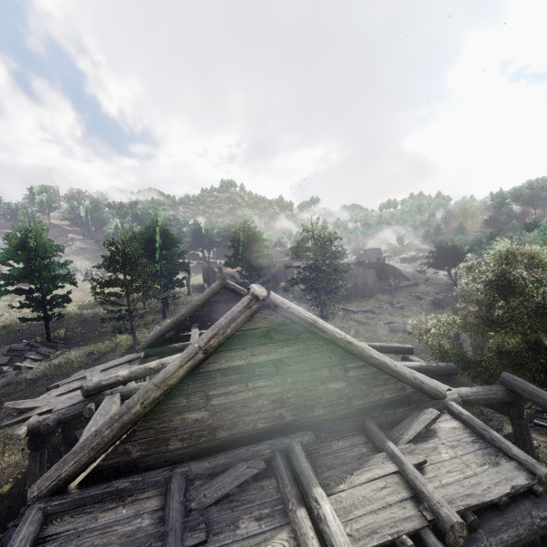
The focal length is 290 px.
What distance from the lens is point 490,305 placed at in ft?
41.0

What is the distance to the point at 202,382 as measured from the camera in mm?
5635

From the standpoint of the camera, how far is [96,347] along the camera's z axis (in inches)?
947

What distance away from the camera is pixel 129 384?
1067 centimetres

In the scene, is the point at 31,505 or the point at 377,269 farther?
the point at 377,269

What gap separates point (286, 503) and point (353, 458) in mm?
1646

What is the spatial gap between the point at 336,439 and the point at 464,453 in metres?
2.50

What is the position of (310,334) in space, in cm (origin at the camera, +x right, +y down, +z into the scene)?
(80, 131, 615)

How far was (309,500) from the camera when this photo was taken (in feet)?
15.4

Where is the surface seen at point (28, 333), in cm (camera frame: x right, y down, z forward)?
(-2421, 601, 2879)

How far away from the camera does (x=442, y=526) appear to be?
171 inches

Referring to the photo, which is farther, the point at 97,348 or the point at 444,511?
the point at 97,348

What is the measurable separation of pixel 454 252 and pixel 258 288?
54.8 metres

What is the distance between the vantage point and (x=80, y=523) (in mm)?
4586

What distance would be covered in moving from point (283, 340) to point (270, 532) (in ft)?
10.1

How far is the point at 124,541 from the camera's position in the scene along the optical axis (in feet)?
14.1

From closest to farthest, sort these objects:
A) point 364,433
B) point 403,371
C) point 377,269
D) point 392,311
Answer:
point 364,433
point 403,371
point 392,311
point 377,269

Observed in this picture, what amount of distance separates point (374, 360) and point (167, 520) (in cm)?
482

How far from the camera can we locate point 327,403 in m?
6.30

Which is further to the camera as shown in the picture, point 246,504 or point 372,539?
point 246,504

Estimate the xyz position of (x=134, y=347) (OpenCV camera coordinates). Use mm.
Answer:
(-11088, 6020, 23178)

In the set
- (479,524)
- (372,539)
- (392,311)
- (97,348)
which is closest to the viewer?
(372,539)

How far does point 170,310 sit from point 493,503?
36.6 metres
